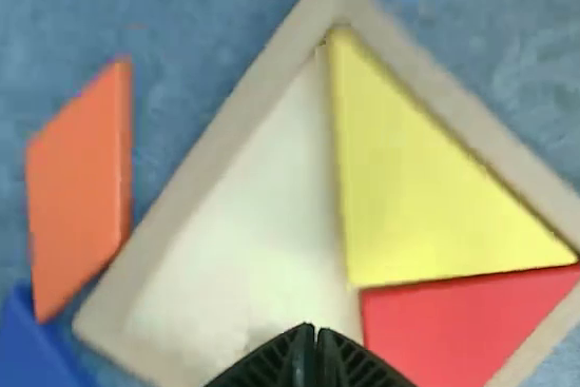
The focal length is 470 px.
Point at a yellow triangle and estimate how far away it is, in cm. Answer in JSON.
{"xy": [426, 212], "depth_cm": 13.6}
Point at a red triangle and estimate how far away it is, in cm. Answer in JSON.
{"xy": [450, 332], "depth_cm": 14.5}
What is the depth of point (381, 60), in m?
0.127
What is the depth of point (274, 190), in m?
0.140
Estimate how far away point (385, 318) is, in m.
0.143
